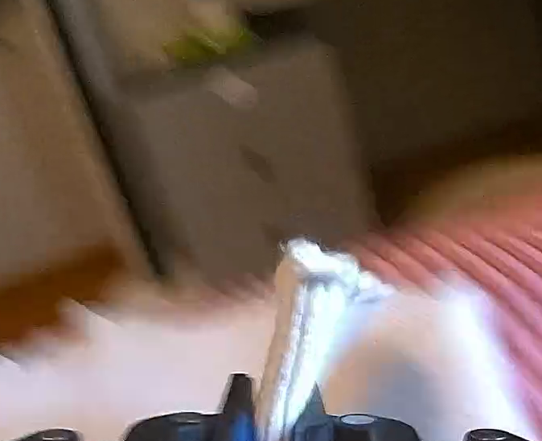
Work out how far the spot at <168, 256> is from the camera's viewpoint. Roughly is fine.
From the viewpoint of this photo, the spot at <168, 256> is 144 cm away.
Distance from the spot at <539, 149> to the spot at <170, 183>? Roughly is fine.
Measured in 3D, the distance from the spot at <170, 183> to the spot at <539, 149> is 101 cm.
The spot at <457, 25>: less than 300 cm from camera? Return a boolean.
true
